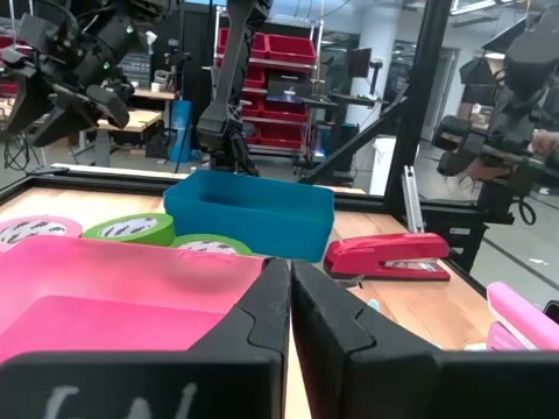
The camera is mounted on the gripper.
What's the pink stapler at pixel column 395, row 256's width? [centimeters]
5.7
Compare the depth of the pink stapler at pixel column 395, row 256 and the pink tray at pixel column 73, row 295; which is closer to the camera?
pink tray
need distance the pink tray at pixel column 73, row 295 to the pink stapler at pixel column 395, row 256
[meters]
0.398
